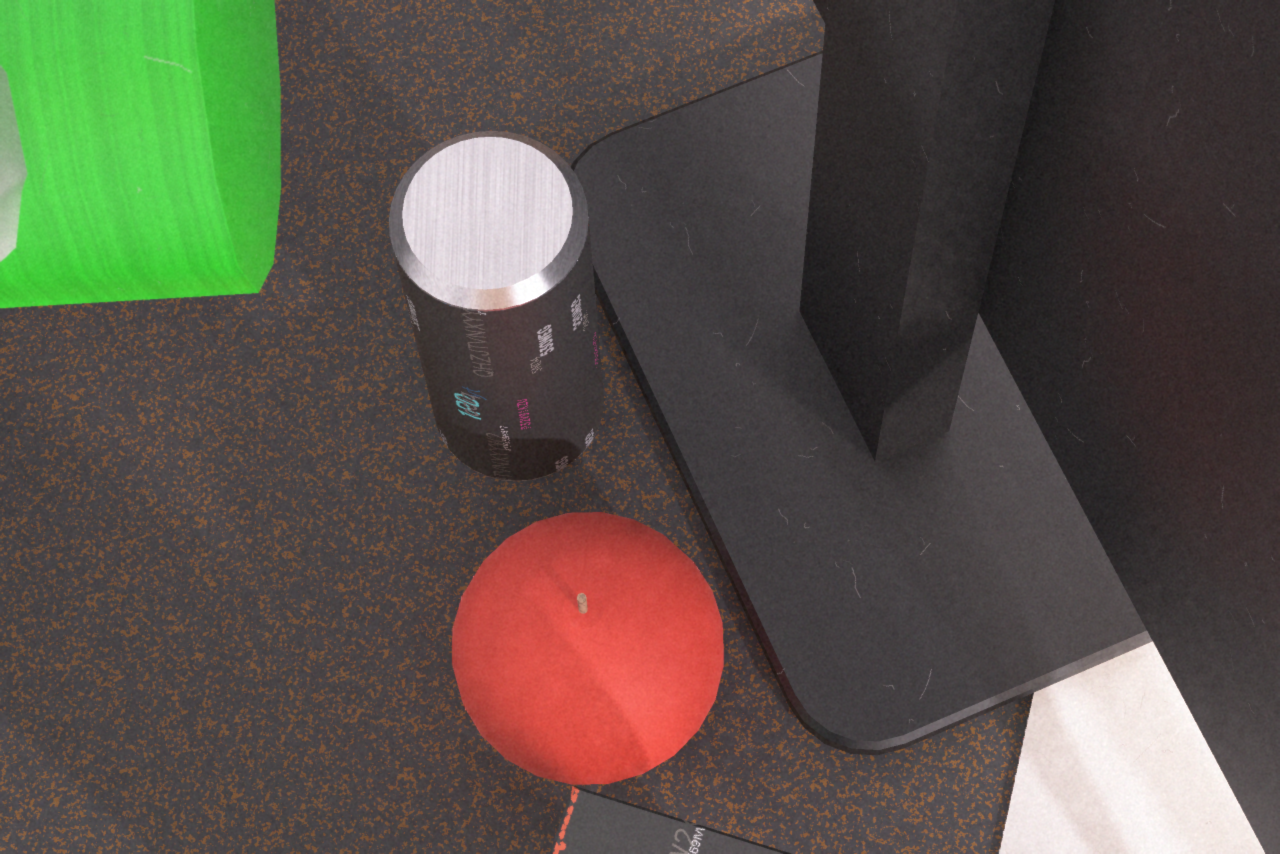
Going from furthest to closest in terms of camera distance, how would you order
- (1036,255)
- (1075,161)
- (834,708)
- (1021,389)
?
(834,708) → (1021,389) → (1036,255) → (1075,161)

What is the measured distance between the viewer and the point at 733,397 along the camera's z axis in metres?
0.79

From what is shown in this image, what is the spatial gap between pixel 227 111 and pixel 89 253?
3.0 centimetres

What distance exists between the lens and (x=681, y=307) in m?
0.80

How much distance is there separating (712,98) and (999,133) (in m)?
0.24

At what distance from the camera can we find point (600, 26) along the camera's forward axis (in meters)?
0.85

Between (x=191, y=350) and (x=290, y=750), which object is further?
(x=191, y=350)

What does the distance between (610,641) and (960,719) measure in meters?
0.12

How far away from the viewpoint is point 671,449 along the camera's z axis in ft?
2.57

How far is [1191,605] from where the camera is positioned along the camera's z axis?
2.063ft

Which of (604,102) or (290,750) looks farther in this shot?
(604,102)

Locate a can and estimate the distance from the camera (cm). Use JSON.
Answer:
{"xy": [502, 301], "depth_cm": 67.1}

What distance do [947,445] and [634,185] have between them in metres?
0.13

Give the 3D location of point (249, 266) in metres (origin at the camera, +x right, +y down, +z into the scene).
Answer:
(-0.063, -0.026, 0.411)

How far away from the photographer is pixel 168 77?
37.4 cm

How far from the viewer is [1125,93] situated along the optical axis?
53.9cm

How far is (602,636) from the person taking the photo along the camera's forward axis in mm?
699

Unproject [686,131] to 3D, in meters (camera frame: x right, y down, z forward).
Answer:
(0.015, -0.095, 0.823)
